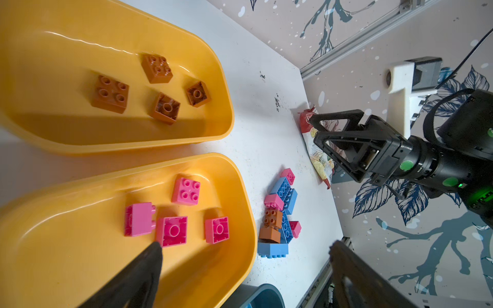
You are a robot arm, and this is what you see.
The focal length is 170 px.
width across the studded pink cube at (187,187) (mm)	34
more remote of the pink lego at (139,222) and the studded pink cube at (187,187)	studded pink cube
